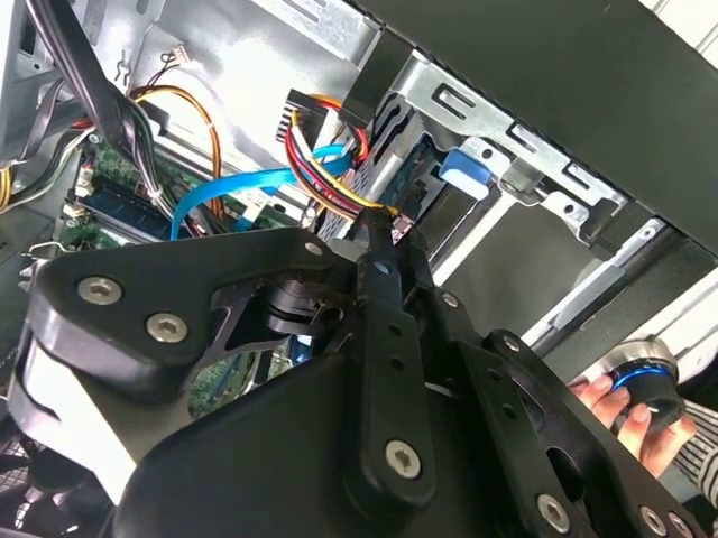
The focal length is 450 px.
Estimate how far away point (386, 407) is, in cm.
7.0
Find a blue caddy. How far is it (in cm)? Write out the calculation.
Location: (465, 173)
Opposite edges: (443, 160), (488, 187)
Size in pixels = sqrt((488 - 443)^2 + (187 - 160)^2) = 52 px
Actual size: about 1.7 cm
Distance = focal length * actual size / size in pixels = 450 * 1.7 / 52 = 14.7 cm
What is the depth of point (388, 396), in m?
0.072
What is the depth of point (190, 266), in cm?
8.4
